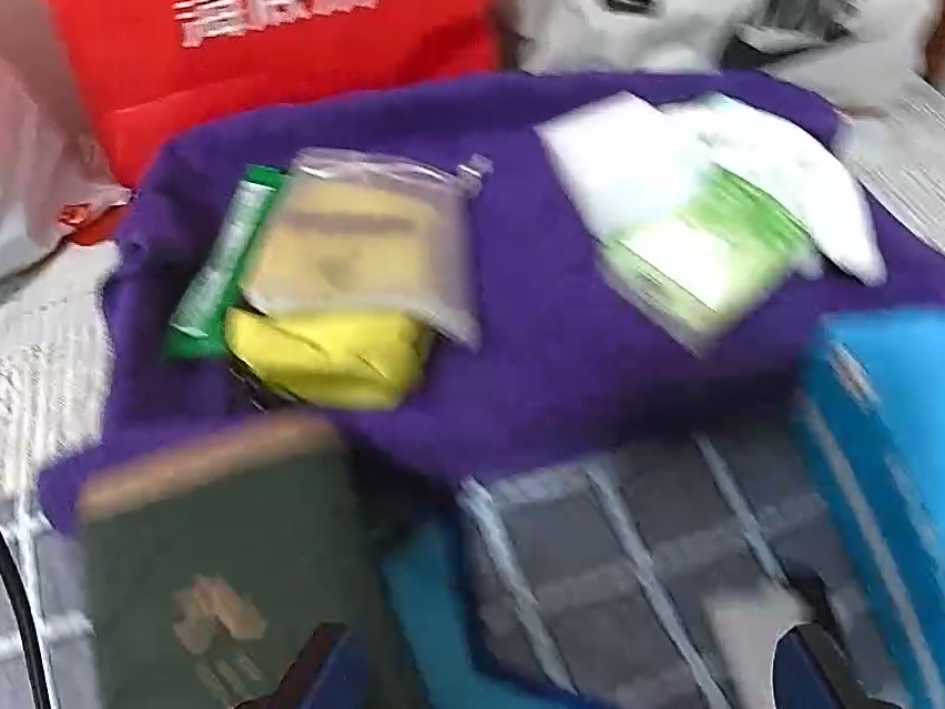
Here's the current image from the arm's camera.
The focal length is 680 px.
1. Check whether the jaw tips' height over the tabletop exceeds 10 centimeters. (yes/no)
no
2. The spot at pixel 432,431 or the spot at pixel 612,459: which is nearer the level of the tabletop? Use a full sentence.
Of the spot at pixel 432,431 and the spot at pixel 612,459, the spot at pixel 612,459 is lower.
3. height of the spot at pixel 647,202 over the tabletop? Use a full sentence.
Relative to the tabletop, the height of the spot at pixel 647,202 is 4.1 centimeters.
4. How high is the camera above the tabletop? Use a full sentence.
The lens's height over the tabletop is 20.5 centimeters.
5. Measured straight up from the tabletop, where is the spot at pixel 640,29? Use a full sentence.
The spot at pixel 640,29 is 6.0 centimeters above the tabletop.
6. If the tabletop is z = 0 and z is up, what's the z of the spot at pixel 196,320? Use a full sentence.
Relative to the tabletop, the height of the spot at pixel 196,320 is 1.6 centimeters.
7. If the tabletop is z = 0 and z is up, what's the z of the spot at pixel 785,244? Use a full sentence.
Measured up from the tabletop, the spot at pixel 785,244 is at 3.7 centimeters.
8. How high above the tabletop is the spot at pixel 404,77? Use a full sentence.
Relative to the tabletop, the height of the spot at pixel 404,77 is 3.6 centimeters.
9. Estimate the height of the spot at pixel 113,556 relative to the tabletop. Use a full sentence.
The spot at pixel 113,556 is 6.1 centimeters above the tabletop.
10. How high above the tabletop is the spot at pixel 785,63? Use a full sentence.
Measured up from the tabletop, the spot at pixel 785,63 is at 4.3 centimeters.
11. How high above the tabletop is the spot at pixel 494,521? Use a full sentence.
Relative to the tabletop, the height of the spot at pixel 494,521 is 0.0 centimeters.
